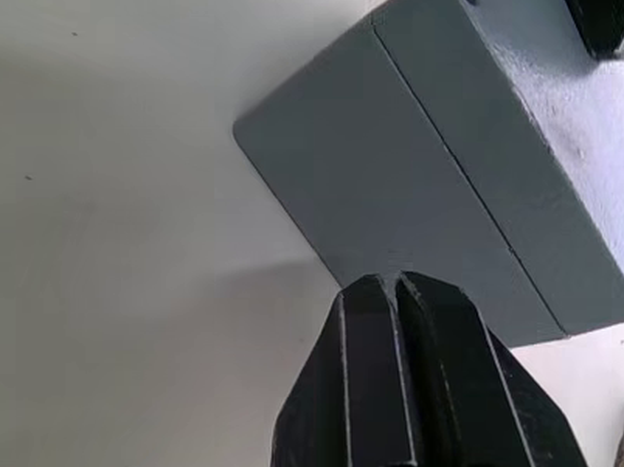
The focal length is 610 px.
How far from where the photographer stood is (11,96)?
11.4 cm

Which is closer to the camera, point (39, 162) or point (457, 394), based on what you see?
point (457, 394)

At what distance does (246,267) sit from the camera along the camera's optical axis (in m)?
0.138

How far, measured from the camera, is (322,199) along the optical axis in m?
0.142

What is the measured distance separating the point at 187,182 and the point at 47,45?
3.8cm

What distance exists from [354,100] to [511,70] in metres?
0.031

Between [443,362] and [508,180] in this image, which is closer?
[443,362]

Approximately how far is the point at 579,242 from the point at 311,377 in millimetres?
70

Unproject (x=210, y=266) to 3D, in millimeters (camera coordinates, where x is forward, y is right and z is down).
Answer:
(131, -22, 7)

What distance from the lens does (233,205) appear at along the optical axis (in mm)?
142

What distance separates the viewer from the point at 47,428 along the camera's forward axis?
0.099m

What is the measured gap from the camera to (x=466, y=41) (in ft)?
0.350

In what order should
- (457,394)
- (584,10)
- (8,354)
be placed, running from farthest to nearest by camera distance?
1. (584,10)
2. (8,354)
3. (457,394)

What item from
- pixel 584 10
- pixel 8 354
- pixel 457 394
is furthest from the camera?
pixel 584 10

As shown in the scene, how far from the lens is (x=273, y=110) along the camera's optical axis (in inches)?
5.36

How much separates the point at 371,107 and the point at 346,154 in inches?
0.51

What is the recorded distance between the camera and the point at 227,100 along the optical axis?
0.500 feet

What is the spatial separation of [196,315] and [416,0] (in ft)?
0.238

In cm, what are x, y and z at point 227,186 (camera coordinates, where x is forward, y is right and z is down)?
(14.3, -2.0, -1.1)

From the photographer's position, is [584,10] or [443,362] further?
[584,10]

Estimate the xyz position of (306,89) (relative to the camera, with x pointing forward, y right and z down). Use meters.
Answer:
(0.130, -0.001, -0.030)

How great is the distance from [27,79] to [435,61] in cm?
7.7

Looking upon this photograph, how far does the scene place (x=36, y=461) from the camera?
0.096m
